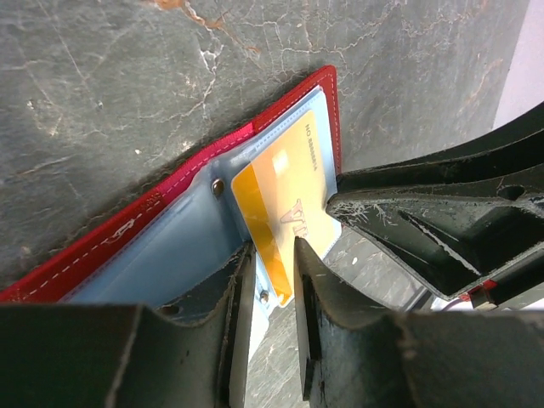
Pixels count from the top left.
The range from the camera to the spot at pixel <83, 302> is 9.2 cm.
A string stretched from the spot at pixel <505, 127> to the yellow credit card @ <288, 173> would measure 11.5 cm.
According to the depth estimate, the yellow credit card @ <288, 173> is 14.4 cm from the camera.
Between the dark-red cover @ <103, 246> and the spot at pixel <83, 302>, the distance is 1.6 cm.
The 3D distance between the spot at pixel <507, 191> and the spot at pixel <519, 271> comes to 4.5 cm.
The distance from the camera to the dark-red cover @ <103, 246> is 9.6 cm.
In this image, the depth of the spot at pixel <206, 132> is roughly 11.9 cm.
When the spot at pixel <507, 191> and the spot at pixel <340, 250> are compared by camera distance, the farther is the spot at pixel <340, 250>.
